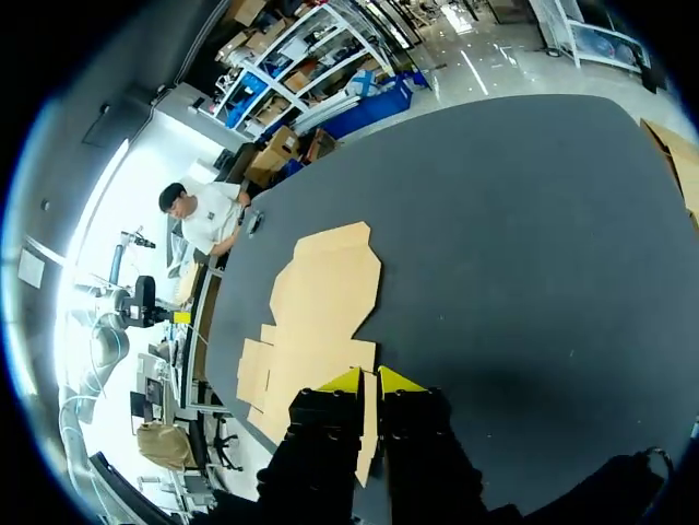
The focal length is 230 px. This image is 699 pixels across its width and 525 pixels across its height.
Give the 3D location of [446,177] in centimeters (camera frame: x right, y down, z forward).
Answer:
(11.5, -14.9, 29.7)

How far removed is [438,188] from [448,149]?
87 millimetres

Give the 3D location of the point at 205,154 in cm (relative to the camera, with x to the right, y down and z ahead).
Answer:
(-237.9, -185.5, 239.9)

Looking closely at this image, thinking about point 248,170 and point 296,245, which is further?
point 248,170

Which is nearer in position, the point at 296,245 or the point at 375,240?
the point at 375,240

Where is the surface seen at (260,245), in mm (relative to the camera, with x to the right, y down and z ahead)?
(-300, -98, 597)

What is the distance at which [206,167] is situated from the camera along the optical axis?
7.355 ft

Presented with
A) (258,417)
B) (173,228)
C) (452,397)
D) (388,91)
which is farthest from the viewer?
(173,228)

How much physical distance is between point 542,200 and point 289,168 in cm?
189.3

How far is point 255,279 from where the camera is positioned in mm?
547

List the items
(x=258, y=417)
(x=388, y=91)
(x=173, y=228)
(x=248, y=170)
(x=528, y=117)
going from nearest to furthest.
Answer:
(x=528, y=117) → (x=258, y=417) → (x=388, y=91) → (x=248, y=170) → (x=173, y=228)

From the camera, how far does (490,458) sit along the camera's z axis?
15.0cm

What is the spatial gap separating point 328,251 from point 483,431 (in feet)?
1.149

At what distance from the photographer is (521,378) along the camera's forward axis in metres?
0.167

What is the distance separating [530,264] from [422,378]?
0.169m

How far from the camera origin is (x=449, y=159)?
30.5cm

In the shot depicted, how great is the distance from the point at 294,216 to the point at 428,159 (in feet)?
1.122

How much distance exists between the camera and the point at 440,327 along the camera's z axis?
0.237m

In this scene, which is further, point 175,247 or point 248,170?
point 175,247

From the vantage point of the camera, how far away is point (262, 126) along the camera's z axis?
2490mm

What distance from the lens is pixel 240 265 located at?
2.135 feet

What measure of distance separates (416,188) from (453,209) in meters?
0.078

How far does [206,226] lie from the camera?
1303 millimetres
